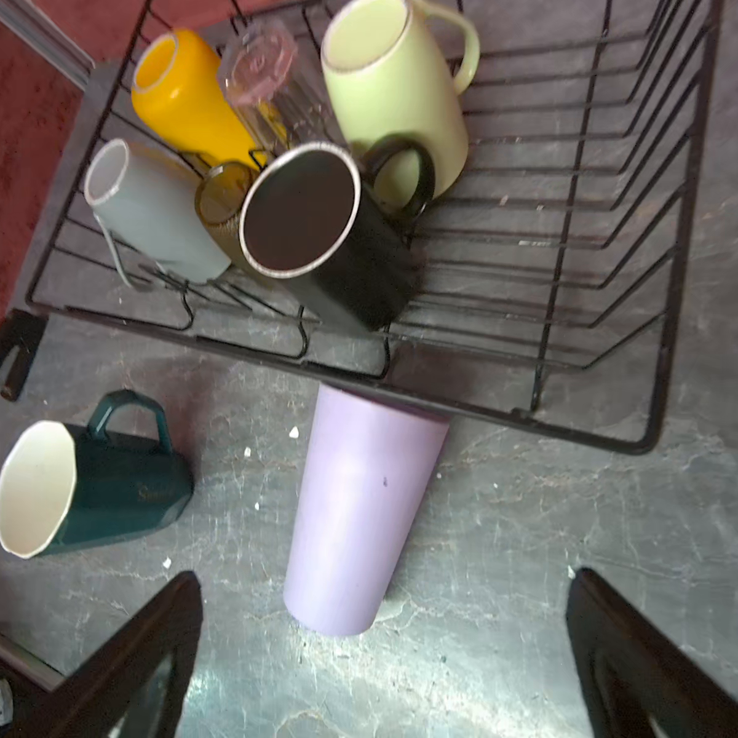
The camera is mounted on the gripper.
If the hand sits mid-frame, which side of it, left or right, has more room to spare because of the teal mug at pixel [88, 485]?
right
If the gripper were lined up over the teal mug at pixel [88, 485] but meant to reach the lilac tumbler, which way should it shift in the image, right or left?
right
